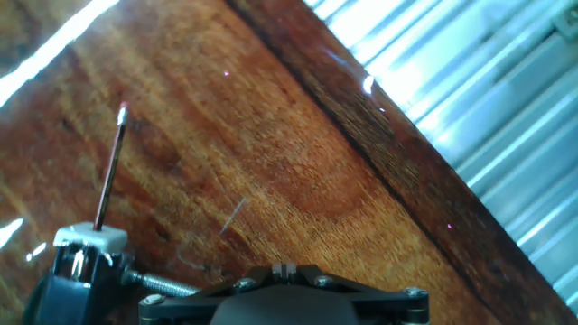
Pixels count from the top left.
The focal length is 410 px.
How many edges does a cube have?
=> A cube has twelve edges.
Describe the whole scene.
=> A shiny brown wooden surface with a darker border fills most of the view, with bright reflections on its left side. At the lower left, a thin dark stick with a reddish tip rises from a black and pale grey object, next to a metal threaded or spring-like part. A dark gripper shows at the bottom, and a pale ridged surface lies beyond the table's edge at the upper right.
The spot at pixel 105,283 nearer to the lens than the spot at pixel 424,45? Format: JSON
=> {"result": true}
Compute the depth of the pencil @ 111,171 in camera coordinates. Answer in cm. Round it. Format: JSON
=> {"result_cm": 38}
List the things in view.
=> wooden table, thin stick with reddish tip, black and grey object, metal threaded or spring-like part, dark gripper, pale ridged surface
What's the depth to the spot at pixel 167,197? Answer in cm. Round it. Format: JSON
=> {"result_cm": 42}
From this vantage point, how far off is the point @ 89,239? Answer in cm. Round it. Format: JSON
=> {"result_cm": 33}
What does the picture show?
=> A glossy wooden tabletop seen from above, with a thin dark rod with a reddish tip standing in a black and pale grey object, and a dark gripper at the bottom edge.
